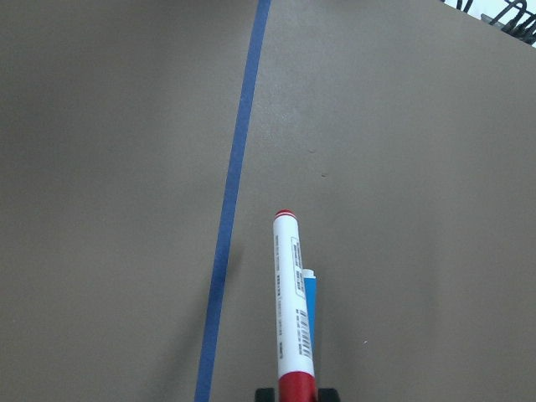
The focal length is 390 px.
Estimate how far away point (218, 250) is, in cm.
27.6
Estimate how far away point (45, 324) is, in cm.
23.2
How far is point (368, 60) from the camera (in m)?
0.349
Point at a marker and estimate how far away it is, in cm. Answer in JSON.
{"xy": [295, 347], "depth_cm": 16.2}
